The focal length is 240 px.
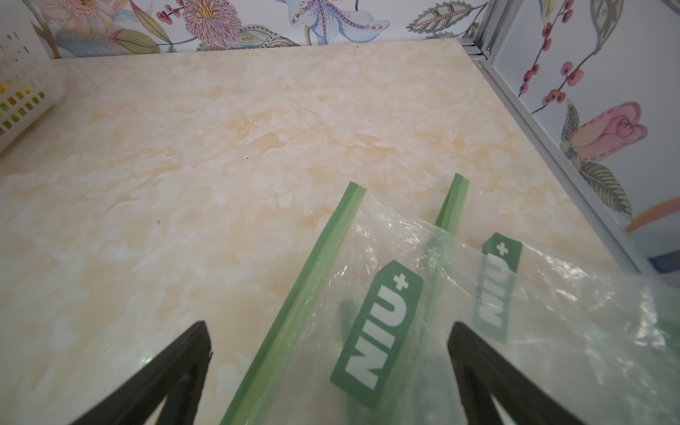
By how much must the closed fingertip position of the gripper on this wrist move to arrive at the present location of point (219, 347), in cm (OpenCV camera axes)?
(-7.6, 3.9, 6.4)

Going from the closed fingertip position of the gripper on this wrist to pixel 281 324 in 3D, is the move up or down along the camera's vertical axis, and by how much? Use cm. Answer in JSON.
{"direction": "down", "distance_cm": 2.8}

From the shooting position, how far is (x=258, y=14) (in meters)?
0.39

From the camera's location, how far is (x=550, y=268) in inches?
7.17

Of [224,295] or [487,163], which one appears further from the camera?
[487,163]

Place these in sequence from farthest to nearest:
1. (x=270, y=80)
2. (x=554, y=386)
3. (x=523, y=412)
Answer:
1. (x=270, y=80)
2. (x=554, y=386)
3. (x=523, y=412)

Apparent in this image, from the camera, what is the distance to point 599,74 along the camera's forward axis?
266mm

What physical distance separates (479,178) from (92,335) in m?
0.33

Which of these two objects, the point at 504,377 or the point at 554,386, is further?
the point at 554,386

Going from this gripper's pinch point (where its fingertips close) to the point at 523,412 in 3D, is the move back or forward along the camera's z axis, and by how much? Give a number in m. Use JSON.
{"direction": "back", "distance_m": 0.035}

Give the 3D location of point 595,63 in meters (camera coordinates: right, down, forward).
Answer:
(0.300, -0.148, 0.270)

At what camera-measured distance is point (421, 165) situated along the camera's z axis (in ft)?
0.80

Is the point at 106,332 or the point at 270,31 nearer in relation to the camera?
the point at 106,332

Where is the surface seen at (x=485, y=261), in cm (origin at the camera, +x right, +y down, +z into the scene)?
(11.6, 4.1, 17.9)

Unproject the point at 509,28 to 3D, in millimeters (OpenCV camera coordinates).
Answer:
(290, -265, 386)

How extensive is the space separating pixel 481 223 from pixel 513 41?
353 mm

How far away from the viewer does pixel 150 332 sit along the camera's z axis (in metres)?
0.16

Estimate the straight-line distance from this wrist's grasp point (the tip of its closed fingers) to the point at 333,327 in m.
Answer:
0.07

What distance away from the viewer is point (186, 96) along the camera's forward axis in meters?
0.32

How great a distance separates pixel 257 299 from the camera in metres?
0.17

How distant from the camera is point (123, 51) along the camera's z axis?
41.2 cm

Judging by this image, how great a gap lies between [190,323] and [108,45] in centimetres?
49.6

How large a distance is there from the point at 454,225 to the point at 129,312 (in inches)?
10.14

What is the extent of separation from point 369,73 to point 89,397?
398 mm

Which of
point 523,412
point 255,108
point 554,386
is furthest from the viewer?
point 255,108

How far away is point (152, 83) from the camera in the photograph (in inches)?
13.21

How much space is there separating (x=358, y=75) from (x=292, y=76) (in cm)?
9.3
